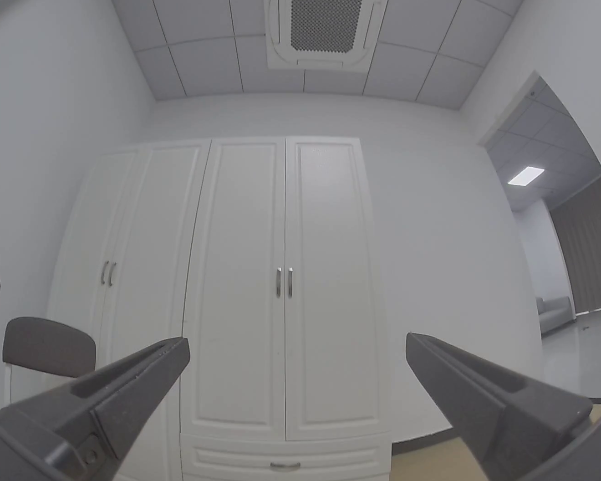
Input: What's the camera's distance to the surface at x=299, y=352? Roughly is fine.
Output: 84cm
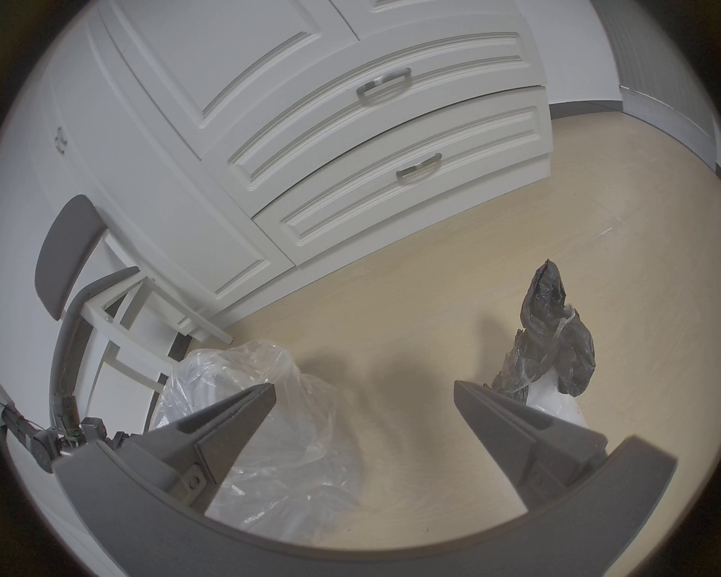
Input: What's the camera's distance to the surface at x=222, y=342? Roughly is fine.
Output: 69cm
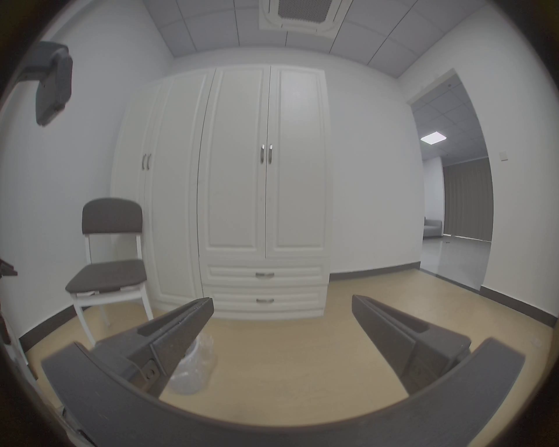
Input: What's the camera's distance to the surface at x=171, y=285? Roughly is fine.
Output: 83cm
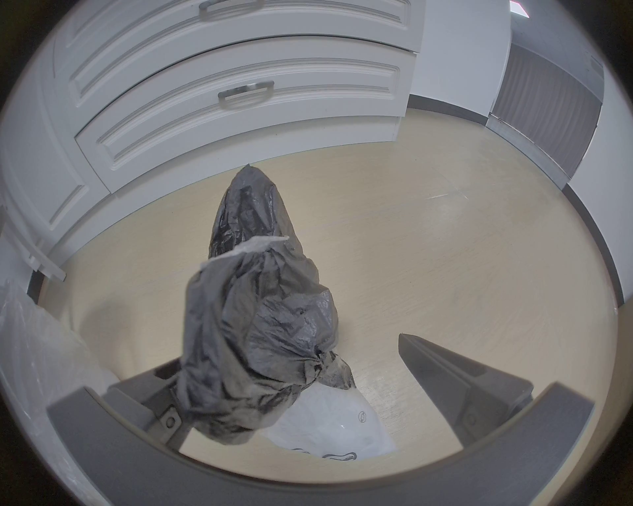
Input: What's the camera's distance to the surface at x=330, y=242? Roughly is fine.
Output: 24cm
